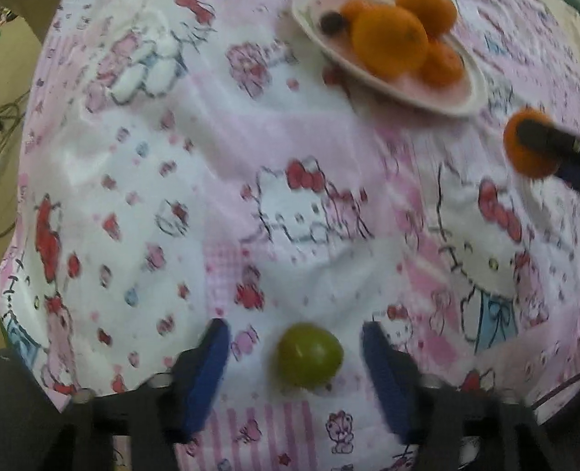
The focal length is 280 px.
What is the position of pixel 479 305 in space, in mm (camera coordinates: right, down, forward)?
(126, 44, 154)

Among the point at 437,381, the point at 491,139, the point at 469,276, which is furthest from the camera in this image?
the point at 491,139

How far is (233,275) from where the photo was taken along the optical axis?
0.137m

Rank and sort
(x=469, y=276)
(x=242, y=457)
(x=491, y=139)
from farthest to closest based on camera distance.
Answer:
(x=491, y=139), (x=469, y=276), (x=242, y=457)

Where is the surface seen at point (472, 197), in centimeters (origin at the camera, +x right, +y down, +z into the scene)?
(14.0, -3.2, 18.4)

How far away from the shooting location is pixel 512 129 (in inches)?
4.59

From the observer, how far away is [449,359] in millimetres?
139

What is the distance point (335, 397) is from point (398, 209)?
0.394 feet

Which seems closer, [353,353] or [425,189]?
[353,353]

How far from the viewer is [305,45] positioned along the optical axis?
18.1cm

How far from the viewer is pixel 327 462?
0.115m

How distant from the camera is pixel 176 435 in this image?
5.7 centimetres

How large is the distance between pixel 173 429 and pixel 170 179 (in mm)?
122

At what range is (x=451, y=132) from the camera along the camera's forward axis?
19.2 cm

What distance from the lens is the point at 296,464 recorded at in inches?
4.44

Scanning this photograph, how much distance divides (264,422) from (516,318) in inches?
7.30

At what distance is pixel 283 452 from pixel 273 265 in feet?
0.329

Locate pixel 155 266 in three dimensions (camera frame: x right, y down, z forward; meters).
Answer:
(-0.066, 0.014, 0.127)

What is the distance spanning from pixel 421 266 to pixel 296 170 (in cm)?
9.7

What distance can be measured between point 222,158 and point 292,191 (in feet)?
0.145

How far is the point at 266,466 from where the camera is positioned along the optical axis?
111 millimetres

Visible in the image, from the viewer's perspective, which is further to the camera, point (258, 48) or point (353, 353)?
point (258, 48)
